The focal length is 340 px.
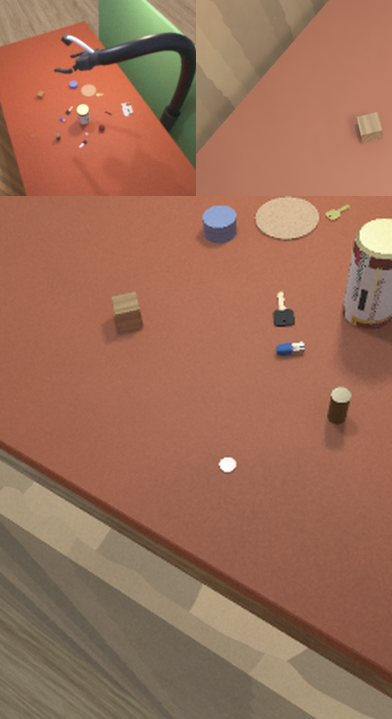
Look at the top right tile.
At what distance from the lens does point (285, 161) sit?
0.559 metres

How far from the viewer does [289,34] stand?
858 mm

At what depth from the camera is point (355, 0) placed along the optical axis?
702 mm

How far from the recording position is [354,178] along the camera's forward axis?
1.683ft

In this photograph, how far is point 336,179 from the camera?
0.520m

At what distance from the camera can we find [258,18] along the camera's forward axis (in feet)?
2.471

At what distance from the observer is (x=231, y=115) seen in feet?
2.081

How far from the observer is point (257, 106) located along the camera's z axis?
63.1cm
